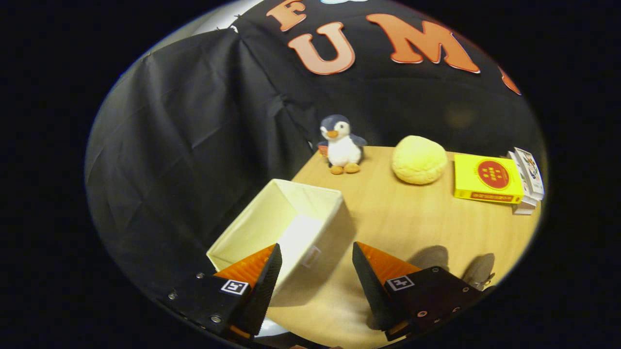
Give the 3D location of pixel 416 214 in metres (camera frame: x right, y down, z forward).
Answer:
(0.251, 0.097, 0.333)

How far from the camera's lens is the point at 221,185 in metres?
0.748

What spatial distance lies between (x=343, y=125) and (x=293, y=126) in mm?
535

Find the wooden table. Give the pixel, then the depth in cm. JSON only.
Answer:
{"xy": [412, 232], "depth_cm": 30.4}

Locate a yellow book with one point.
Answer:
(487, 178)

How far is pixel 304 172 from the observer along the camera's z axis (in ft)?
2.238

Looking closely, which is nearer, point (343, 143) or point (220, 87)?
point (343, 143)

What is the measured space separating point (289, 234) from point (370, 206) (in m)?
0.240

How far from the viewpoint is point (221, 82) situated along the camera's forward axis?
2.032 ft

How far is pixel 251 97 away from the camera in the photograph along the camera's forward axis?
74.2 cm

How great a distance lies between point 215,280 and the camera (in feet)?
0.205

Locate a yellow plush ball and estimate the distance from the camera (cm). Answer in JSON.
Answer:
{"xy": [419, 160], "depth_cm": 34.9}

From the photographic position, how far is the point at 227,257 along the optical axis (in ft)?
0.926

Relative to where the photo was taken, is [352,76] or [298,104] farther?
[298,104]

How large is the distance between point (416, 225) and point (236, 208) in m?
0.852

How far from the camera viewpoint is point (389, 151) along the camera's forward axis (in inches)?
22.06

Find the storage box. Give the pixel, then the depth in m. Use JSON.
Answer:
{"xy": [286, 228], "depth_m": 0.421}

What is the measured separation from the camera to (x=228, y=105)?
70.3 cm

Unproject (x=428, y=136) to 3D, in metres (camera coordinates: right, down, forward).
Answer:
(0.457, -0.208, 0.506)

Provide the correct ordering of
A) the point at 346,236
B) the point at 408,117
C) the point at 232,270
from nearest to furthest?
1. the point at 232,270
2. the point at 346,236
3. the point at 408,117

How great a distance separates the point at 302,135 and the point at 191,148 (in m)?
0.676

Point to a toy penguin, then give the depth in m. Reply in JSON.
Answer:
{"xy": [342, 145], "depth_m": 0.522}
